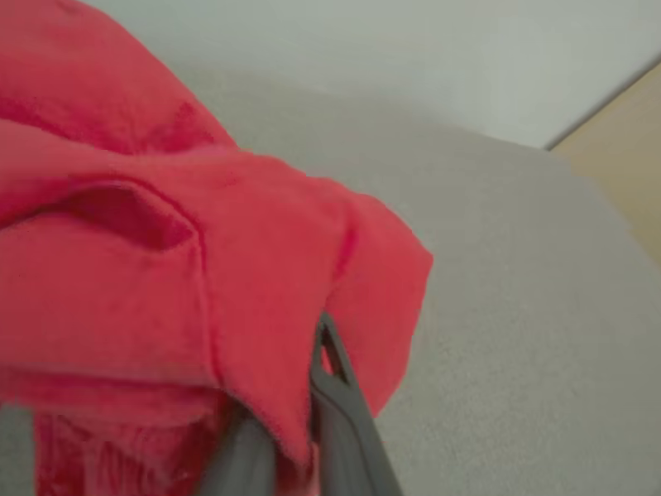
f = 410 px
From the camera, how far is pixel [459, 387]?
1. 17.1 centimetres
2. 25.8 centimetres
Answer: 2. 25.8 centimetres
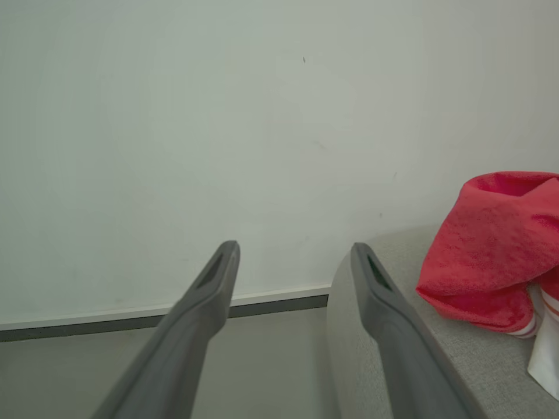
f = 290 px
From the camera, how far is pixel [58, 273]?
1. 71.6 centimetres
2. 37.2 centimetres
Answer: 1. 71.6 centimetres
